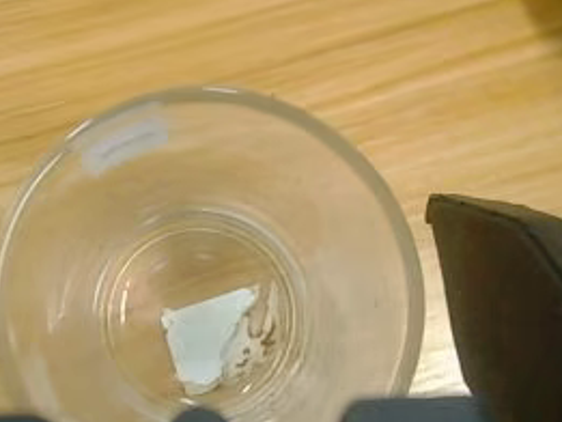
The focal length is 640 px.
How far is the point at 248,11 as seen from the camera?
205mm

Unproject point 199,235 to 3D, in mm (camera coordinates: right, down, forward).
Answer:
(-23, 7, 184)

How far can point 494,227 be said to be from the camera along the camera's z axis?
4.17 inches

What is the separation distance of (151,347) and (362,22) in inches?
4.66

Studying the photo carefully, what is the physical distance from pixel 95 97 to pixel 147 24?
28 millimetres

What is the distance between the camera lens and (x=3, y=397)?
169 mm

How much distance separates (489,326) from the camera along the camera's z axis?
106mm

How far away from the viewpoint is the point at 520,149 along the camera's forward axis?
0.21 meters

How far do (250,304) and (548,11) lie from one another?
0.427 ft

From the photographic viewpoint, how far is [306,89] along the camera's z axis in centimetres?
20.2

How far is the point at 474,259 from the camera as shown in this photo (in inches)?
4.40

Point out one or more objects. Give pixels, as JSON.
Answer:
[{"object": "small clear glass", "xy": [209, 287]}]

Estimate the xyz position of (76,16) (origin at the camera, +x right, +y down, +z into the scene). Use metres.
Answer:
(-0.063, -0.060, 0.197)

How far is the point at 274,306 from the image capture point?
0.18 metres
